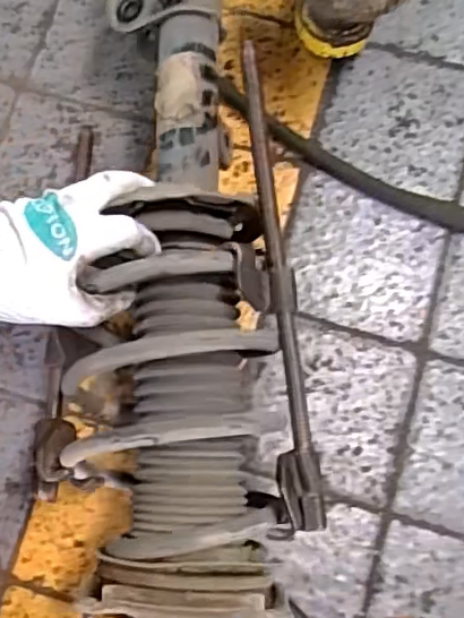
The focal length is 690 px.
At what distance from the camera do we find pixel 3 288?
19.02 inches

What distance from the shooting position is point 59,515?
24.18 inches

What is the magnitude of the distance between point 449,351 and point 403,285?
0.075 m

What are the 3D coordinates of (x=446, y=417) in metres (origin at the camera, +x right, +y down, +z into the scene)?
(0.195, 0.099, 0.655)

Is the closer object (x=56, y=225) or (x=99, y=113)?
(x=56, y=225)

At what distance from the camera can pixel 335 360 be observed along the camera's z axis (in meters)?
0.663

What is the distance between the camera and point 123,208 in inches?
20.40

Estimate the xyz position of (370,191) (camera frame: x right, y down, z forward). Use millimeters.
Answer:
(136, -117, 702)

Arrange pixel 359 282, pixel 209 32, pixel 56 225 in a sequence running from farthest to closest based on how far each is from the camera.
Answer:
pixel 359 282
pixel 209 32
pixel 56 225

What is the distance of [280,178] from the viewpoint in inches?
27.54

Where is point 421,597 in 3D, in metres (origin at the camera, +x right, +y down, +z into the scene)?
(0.163, 0.250, 0.618)

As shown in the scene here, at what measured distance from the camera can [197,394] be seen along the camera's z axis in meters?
0.512

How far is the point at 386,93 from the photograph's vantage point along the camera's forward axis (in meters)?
0.728

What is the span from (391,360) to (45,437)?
0.326m

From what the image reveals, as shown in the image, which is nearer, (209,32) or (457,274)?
(209,32)

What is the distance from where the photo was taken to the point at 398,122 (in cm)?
72.1

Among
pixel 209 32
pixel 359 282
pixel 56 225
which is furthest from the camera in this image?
pixel 359 282

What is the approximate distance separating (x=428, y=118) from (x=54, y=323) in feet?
1.466

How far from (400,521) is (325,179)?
13.05 inches

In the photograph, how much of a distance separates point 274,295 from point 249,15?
0.372 meters

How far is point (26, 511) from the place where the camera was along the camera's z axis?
613 mm

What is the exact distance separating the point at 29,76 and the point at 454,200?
1.491ft
